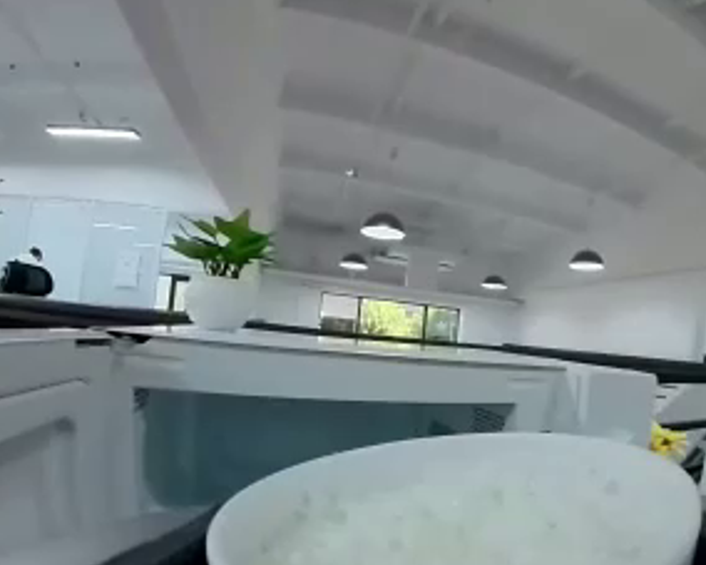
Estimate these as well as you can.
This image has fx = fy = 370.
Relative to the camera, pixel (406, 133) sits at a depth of 4.56 metres.
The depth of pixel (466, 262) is 6.13 metres.
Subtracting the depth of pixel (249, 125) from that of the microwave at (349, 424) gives -2.96 metres.
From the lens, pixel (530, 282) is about 5.76 metres away.
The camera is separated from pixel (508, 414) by 0.28 metres.
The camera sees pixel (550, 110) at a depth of 3.76 metres.
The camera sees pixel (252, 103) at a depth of 3.30 metres.
